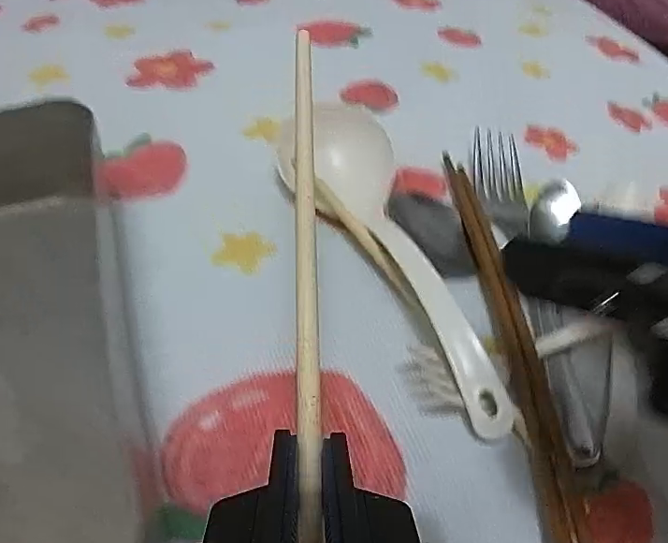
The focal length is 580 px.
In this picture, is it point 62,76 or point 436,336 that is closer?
point 436,336

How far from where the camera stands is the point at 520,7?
494 mm

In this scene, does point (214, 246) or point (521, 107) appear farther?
point (521, 107)

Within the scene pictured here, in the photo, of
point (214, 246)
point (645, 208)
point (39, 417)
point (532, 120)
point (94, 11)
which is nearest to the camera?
point (39, 417)

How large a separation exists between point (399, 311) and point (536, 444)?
0.074 metres

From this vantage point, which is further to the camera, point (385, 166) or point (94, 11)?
point (94, 11)

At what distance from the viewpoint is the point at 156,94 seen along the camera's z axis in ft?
1.067

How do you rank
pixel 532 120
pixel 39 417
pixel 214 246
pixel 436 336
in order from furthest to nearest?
pixel 532 120, pixel 214 246, pixel 436 336, pixel 39 417

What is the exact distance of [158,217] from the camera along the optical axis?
0.251m

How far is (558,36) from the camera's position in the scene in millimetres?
452

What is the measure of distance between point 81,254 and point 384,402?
13.9cm

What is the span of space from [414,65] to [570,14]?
253mm

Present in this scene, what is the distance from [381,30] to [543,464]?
34.2 cm

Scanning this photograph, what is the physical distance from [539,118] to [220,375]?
26.1 centimetres

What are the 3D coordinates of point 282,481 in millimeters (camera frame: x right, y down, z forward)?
(-9, 39, 102)

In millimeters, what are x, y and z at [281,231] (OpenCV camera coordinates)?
(-23, -17, 250)

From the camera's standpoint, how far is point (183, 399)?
0.623 feet

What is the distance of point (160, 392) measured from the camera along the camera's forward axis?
0.190 meters

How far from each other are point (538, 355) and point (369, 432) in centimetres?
7.3

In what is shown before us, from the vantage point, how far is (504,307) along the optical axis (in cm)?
22.1

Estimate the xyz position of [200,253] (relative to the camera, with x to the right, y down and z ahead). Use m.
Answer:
(-0.056, -0.008, 0.238)

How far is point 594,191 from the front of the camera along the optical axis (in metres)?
0.295

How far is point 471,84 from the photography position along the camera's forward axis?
14.28 inches
